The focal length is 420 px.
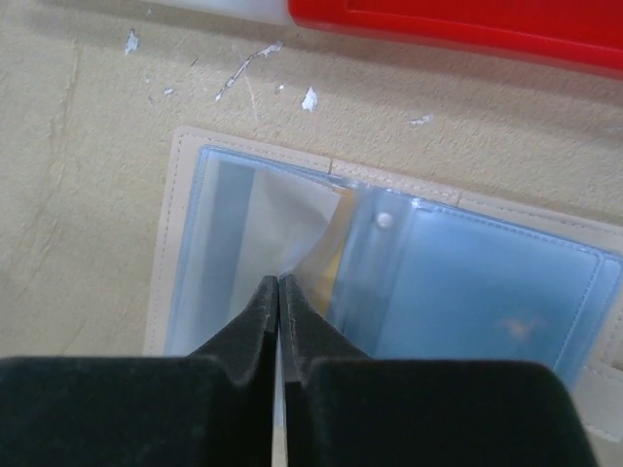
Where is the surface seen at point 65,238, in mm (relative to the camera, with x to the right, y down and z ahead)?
(-106, 2, 174)

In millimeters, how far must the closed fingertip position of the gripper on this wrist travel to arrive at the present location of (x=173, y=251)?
47

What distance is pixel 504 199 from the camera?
138 millimetres

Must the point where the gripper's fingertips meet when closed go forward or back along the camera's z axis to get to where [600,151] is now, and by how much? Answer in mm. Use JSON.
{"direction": "back", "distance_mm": 18}

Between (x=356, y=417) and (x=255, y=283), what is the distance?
0.131 metres

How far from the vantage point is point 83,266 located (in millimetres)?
175

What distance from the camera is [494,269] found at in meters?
0.141

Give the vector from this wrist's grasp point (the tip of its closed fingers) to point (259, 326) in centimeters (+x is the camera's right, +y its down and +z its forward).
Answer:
(0.0, 0.3, -5.4)

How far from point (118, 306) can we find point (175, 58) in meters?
0.103

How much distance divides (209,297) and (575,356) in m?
0.129

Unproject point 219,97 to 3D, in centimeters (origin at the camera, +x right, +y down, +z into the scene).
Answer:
(-3.3, -4.8, 15.0)

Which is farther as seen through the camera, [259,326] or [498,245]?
[498,245]

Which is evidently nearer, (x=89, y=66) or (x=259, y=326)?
(x=259, y=326)

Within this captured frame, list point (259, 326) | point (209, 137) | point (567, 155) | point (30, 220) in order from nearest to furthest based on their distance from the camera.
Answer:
point (259, 326) < point (567, 155) < point (209, 137) < point (30, 220)

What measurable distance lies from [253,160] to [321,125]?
0.089 feet

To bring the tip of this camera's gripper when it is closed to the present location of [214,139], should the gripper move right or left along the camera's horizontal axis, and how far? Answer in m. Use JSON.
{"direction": "left", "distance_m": 0.024}

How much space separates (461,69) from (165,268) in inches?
5.01

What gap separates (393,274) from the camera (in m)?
0.148

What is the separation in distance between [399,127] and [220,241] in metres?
0.076

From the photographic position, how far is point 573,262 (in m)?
0.136

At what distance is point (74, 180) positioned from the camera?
16.8cm

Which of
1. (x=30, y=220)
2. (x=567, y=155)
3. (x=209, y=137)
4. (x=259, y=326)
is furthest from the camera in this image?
(x=30, y=220)

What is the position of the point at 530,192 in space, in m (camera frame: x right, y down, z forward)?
(0.068, -0.013, 0.136)

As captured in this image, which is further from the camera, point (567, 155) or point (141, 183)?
point (141, 183)

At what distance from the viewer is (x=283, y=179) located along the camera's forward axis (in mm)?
150

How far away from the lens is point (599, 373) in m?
0.141

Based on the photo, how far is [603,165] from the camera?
13.1 centimetres
